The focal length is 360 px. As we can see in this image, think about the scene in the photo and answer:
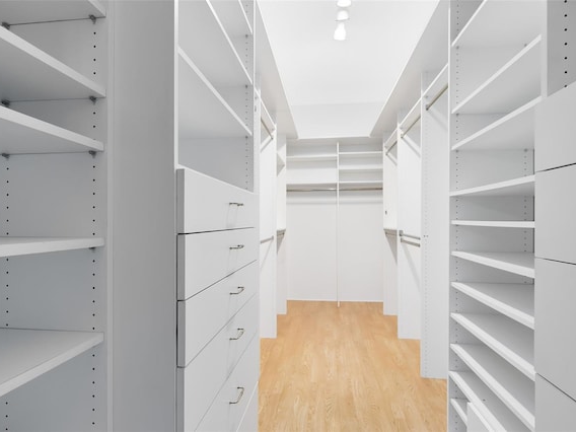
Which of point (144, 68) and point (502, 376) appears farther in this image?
point (502, 376)

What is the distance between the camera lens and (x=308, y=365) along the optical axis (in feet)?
8.76

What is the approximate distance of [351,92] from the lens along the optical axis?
13.8ft

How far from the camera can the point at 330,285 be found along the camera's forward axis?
184 inches

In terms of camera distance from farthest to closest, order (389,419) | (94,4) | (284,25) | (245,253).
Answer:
(284,25) → (389,419) → (245,253) → (94,4)

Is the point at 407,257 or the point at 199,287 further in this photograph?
the point at 407,257

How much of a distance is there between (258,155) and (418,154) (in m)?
1.74

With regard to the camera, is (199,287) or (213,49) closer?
(199,287)

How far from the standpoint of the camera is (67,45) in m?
0.95

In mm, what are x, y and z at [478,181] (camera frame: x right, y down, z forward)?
(910, -167, 1687)

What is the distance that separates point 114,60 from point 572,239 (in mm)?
1210

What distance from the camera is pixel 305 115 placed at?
4544 mm

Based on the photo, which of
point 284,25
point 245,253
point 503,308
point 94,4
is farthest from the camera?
point 284,25

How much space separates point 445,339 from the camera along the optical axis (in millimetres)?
2471

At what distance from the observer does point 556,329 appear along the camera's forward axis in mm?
849

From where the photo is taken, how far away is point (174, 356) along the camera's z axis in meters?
0.90

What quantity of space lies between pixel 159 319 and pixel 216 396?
415 mm

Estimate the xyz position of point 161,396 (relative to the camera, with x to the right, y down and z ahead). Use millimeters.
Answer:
(-320, 456, 907)

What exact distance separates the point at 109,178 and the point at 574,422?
4.03 feet

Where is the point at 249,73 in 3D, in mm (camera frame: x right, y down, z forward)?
(-180, -676, 1690)

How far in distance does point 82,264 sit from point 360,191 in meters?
4.00

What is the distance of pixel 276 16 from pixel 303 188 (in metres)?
2.27

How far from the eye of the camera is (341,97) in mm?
4364
